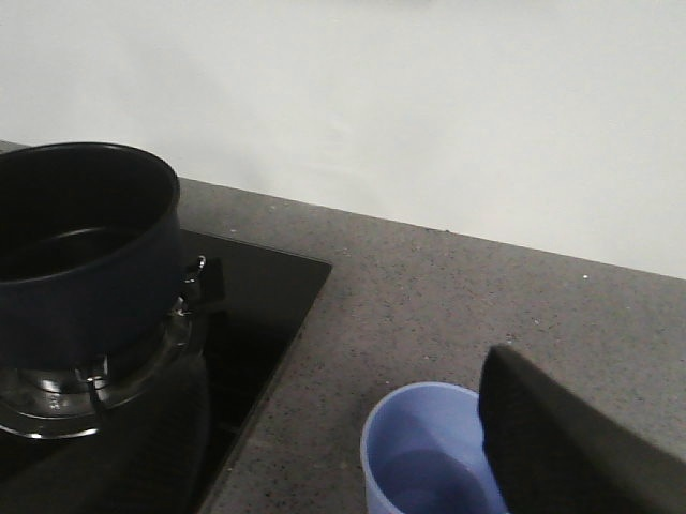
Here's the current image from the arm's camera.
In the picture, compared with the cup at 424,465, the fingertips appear higher.
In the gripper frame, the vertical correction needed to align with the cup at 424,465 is 165 millimeters down.
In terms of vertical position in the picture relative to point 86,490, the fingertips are further up.
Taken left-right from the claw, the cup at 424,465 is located 49 millimeters right.
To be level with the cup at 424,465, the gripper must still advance 153 millimeters.
